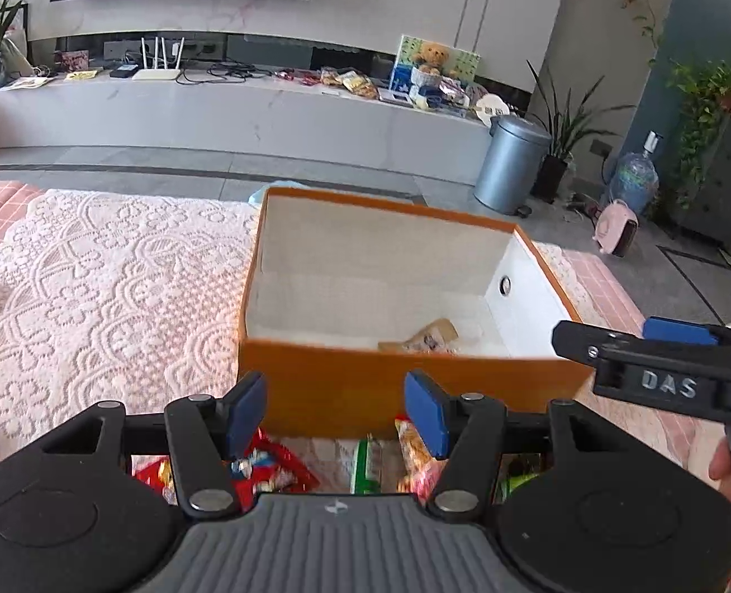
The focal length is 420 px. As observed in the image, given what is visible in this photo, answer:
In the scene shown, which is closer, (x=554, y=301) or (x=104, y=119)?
(x=554, y=301)

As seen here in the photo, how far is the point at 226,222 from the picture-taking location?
544 mm

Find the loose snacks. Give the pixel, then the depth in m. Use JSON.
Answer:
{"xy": [278, 466], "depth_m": 0.283}

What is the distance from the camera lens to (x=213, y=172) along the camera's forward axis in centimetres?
150.9

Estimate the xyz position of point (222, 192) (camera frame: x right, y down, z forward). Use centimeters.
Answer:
(-51.5, -37.5, 141.2)

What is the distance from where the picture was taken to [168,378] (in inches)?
13.49

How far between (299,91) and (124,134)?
31.26 inches

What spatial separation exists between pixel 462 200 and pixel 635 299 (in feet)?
2.887

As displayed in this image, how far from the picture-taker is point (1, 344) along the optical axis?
0.300m

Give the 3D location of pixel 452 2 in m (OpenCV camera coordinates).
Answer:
(0.424, -1.325, 1.516)

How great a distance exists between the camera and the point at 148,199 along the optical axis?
54.7 cm

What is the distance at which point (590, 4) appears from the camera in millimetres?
1507

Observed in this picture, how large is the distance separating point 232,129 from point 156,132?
1.127 ft

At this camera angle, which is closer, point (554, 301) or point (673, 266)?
point (554, 301)

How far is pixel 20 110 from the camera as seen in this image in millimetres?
1264

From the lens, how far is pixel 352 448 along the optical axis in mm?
341

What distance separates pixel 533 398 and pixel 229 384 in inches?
10.58

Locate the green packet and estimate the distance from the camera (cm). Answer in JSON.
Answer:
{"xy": [368, 466], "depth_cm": 30.6}

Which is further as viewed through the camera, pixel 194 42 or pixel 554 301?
pixel 194 42

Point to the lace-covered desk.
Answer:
(110, 299)
